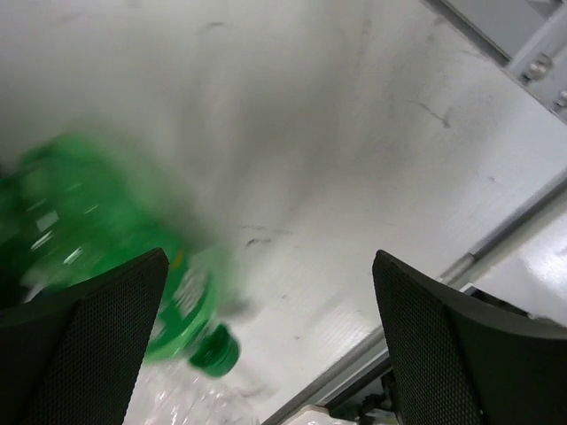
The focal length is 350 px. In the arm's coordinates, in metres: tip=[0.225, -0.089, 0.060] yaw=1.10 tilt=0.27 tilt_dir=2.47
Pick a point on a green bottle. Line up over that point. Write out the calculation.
Green bottle: pixel (91, 227)
Spot straight below the gripper: (267, 192)
Error right in the image ≈ -0.087 m
Error up in the image ≈ -0.004 m
Image right, in the arm's axes = (cos(yaw), sin(yaw)) = (cos(1.10), sin(1.10)) = (0.454, 0.891)
Image up, in the arm's axes = (-sin(yaw), cos(yaw)) = (-0.891, 0.454)
Move = error right × image right + error up × image up = -0.087 × (0.454, 0.891) + (-0.004) × (-0.891, 0.454) = (-0.036, -0.079) m
Target = tip + move = (0.225, -0.089) + (-0.036, -0.079) = (0.189, -0.168) m
Length of the move = √((-0.036)² + (-0.079)²) = 0.087 m
Lined up before the move (within 0.02 m)? 0.087 ≥ 0.02, so no
